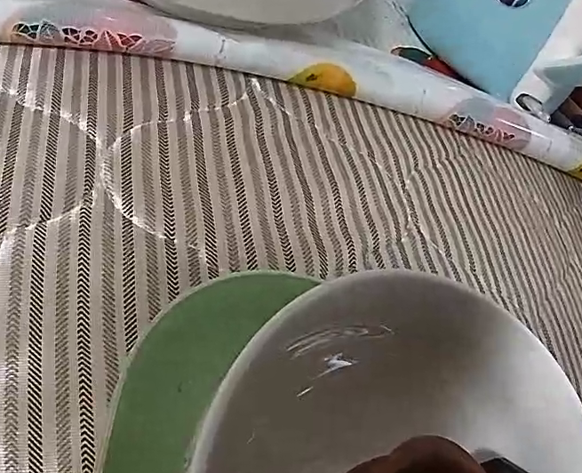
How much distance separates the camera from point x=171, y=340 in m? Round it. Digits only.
0.13

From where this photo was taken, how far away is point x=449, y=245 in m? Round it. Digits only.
0.27

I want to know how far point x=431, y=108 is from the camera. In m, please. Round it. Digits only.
0.32

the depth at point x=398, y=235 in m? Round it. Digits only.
0.26

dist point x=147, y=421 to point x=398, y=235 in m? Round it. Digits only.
0.17

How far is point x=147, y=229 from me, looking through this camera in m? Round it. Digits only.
0.20

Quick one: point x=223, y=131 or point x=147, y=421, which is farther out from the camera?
point x=223, y=131

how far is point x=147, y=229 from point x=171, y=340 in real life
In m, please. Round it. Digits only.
0.08

